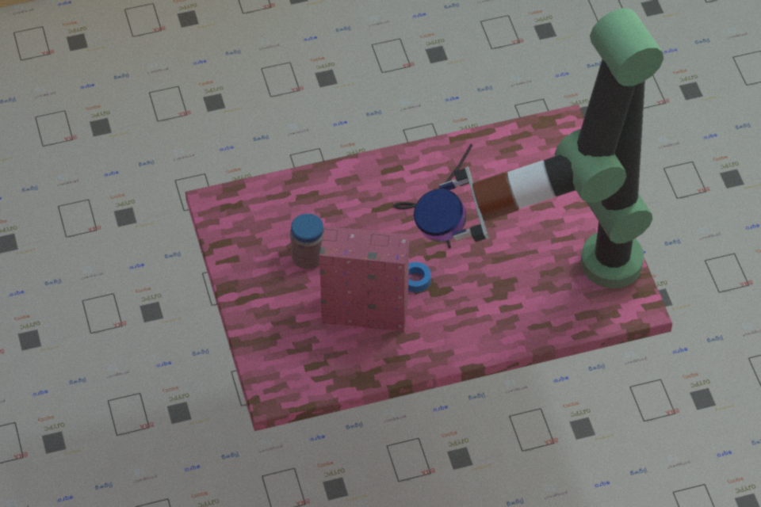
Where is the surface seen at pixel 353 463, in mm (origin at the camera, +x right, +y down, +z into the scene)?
(-56, 439, 5045)

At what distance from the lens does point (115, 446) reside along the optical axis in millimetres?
5070

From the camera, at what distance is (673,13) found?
5.78 m

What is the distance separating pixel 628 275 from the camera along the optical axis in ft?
14.21

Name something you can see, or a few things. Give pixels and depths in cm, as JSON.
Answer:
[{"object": "can", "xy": [439, 215], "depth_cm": 400.7}]

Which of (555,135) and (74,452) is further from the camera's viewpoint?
(74,452)

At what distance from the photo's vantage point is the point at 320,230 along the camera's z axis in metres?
4.31

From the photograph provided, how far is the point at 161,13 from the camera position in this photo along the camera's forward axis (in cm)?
578.6

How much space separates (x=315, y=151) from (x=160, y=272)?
48.0cm

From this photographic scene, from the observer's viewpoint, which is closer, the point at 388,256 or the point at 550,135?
the point at 388,256

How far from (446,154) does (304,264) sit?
0.38 metres

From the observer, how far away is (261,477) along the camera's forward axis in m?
5.03

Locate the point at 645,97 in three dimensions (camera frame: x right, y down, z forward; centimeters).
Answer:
(62.0, -36.4, 562.8)

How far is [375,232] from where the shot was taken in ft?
13.69

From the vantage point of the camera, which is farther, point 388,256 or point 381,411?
point 381,411

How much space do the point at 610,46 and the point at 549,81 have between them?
1.81 m

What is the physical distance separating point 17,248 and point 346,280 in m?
1.40

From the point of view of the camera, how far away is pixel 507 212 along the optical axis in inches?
157.36
